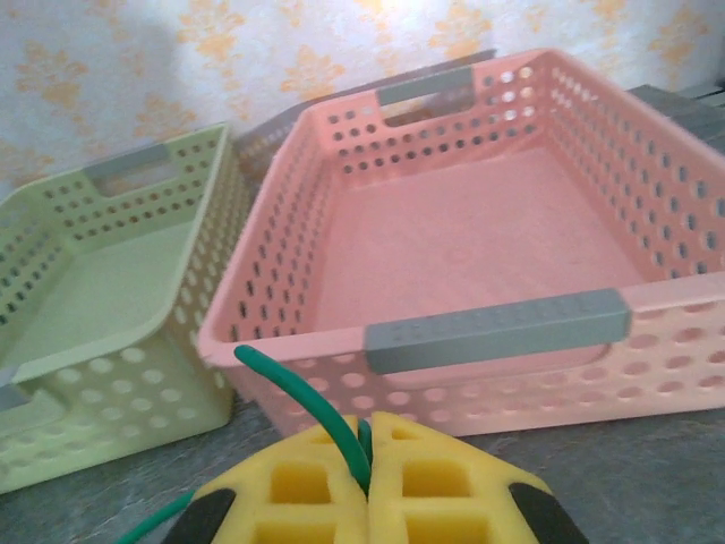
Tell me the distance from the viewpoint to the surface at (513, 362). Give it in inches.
6.8 inches.
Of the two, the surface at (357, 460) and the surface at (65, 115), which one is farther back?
The surface at (65, 115).
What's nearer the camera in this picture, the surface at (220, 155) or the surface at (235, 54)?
The surface at (220, 155).
